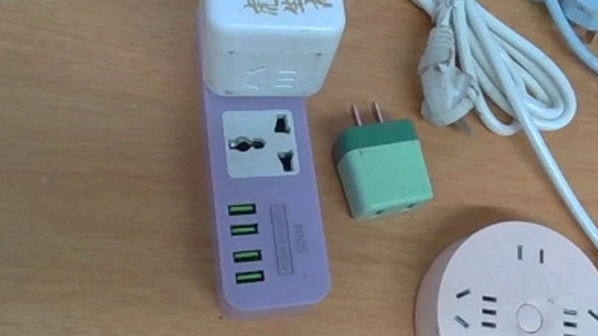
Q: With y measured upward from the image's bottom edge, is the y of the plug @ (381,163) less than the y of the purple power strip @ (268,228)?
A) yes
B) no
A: B
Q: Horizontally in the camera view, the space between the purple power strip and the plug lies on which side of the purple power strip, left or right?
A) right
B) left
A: A
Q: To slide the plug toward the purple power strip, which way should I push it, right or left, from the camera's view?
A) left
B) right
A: A
